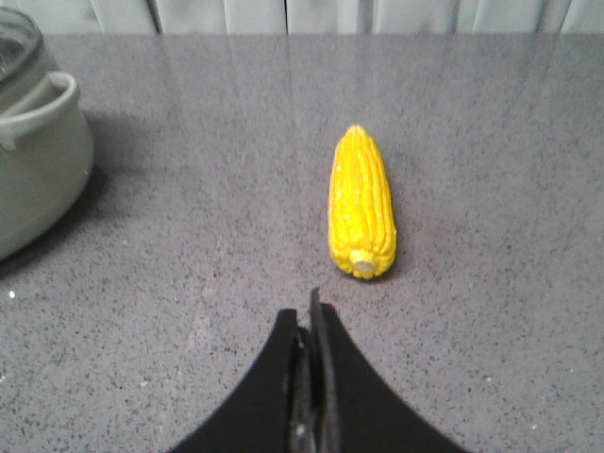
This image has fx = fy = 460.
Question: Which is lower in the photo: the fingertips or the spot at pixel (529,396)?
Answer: In the photo, the spot at pixel (529,396) appears lower than the fingertips.

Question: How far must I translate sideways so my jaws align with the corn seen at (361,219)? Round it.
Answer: From here, 4 centimetres to the right.

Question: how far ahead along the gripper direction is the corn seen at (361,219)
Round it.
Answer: About 22 centimetres.

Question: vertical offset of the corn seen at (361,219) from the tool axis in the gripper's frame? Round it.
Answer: The gripper should go 5 centimetres down.

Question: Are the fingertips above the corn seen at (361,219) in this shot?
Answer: No.

